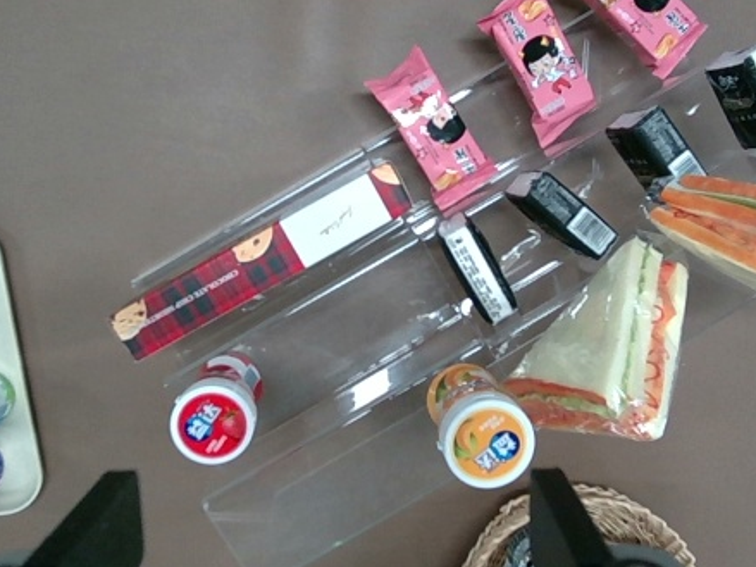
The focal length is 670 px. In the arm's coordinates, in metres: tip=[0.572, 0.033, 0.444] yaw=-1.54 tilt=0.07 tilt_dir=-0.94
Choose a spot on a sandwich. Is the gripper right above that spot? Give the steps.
Sandwich: at (600, 371)
Spot straight below the gripper: (347, 263)
Offset right in the picture ≈ 0.145 m
Offset up in the picture ≈ -0.041 m
Picture right, in the arm's axes = (cos(yaw), sin(yaw)) = (cos(-1.54), sin(-1.54)) = (0.031, -1.000)
Picture up, in the arm's axes = (-sin(yaw), cos(yaw)) = (1.000, 0.031)
Move = offset right × picture right + offset up × picture up = 0.145 × (0.031, -1.000) + (-0.041) × (1.000, 0.031) = (-0.037, -0.146) m
Target = tip + move = (0.572, 0.033) + (-0.037, -0.146) = (0.535, -0.113) m
Distance to move = √((-0.037)² + (-0.146)²) = 0.151 m
Lined up (within 0.02 m)? 0.151 ≥ 0.02, so no
